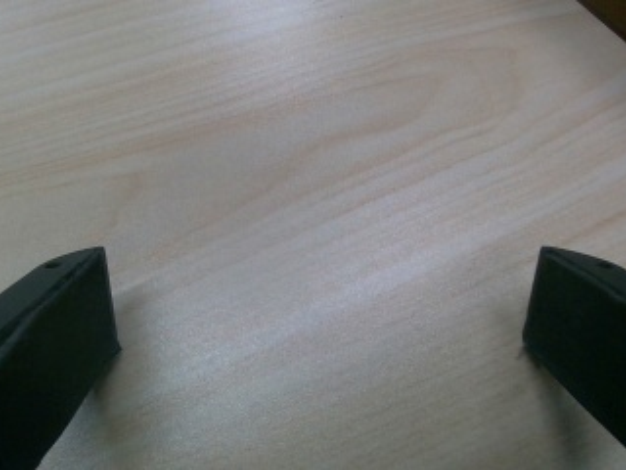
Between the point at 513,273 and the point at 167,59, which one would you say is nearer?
the point at 513,273

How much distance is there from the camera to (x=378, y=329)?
0.106m

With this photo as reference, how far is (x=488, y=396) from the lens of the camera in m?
0.102

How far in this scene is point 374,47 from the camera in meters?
0.151

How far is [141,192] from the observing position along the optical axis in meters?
0.117

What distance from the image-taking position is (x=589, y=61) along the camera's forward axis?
157 mm

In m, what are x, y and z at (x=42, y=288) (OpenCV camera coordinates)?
(-0.044, 0.009, 0.065)

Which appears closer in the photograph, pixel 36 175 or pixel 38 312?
pixel 38 312

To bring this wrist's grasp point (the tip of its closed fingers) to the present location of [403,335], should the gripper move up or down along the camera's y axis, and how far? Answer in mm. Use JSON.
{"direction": "down", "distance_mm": 17}

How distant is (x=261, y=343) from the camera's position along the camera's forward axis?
4.01 inches

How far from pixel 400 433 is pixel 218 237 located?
0.212ft

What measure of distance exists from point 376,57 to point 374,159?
43 millimetres

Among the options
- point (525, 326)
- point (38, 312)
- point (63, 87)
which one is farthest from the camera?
point (63, 87)

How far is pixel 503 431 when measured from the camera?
99 mm

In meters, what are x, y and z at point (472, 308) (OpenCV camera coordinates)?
(0.040, 0.019, 0.111)

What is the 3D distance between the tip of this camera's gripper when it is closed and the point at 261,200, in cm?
2.3

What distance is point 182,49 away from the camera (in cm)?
14.3

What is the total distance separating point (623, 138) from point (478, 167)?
1.98 inches

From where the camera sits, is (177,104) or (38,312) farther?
(177,104)

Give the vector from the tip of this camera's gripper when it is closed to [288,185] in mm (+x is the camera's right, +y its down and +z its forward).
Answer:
(-7, -22, 9)

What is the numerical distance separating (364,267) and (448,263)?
0.075 ft

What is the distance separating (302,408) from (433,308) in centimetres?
4.1

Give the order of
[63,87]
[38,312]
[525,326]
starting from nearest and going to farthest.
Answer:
[38,312], [525,326], [63,87]

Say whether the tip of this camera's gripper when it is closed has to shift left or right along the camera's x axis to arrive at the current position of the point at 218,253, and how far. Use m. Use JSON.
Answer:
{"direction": "left", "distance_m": 0.025}

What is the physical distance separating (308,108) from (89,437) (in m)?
0.108

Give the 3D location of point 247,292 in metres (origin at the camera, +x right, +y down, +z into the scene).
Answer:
(-0.017, 0.015, 0.107)

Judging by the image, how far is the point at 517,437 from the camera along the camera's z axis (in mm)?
99
